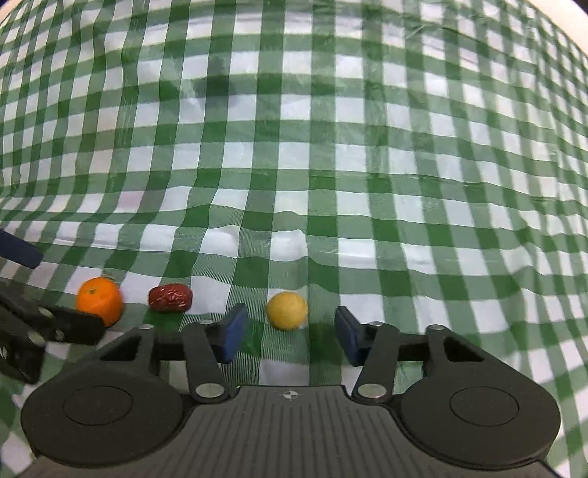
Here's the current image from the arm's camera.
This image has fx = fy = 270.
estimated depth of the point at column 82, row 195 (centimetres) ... 26.8
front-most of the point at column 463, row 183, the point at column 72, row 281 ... point at column 72, row 281
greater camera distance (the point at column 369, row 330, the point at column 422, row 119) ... point at column 422, row 119
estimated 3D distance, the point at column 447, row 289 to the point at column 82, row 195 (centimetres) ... 41.3
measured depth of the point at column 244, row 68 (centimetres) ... 26.6
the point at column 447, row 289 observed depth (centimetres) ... 20.2
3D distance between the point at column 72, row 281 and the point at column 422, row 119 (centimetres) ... 39.9
